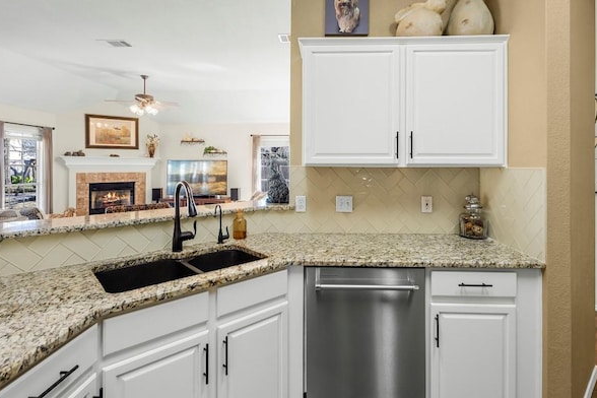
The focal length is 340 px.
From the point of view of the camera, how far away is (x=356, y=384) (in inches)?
66.6

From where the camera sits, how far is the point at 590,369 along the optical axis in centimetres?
196

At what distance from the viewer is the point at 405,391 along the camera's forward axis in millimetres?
1686

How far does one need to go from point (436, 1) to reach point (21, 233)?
2.45 meters

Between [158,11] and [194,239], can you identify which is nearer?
[194,239]

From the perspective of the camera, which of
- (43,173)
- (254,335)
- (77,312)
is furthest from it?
(43,173)

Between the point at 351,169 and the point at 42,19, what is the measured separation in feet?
13.0

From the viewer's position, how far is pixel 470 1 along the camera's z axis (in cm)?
202

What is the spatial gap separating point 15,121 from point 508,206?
7.43 metres

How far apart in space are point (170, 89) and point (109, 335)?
7042mm

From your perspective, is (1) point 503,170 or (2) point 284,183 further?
(2) point 284,183

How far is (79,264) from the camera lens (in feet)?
5.21

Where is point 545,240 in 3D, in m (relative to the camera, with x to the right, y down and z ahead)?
(1.18, 0.20, 1.62)

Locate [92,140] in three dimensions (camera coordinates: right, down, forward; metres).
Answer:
(-4.40, -1.25, 7.41)

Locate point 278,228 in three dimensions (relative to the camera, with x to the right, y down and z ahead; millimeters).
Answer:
(-137, 209, 2384)

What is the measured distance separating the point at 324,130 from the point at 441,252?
94cm

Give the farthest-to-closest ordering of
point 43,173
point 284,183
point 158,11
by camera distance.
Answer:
point 43,173, point 158,11, point 284,183

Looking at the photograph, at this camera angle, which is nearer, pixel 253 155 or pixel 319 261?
pixel 319 261

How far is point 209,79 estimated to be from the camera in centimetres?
654

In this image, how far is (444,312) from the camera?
1671mm

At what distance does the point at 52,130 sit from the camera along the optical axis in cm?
675

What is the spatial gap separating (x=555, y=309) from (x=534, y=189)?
58cm

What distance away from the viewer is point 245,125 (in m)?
8.63
